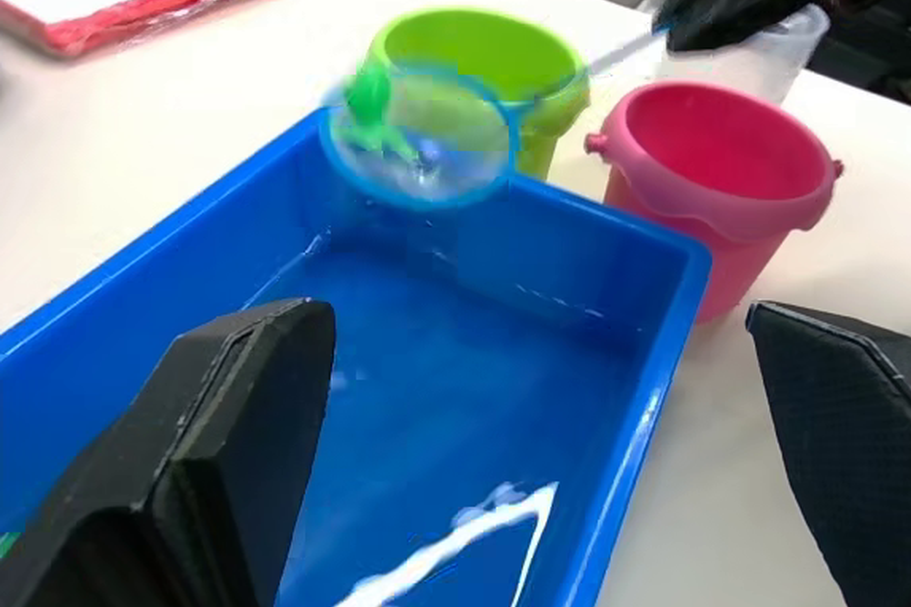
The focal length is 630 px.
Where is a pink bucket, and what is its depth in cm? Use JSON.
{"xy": [711, 162], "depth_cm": 35.0}
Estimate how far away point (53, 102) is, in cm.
41.2
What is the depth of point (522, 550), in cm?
23.4
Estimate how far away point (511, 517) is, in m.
0.243
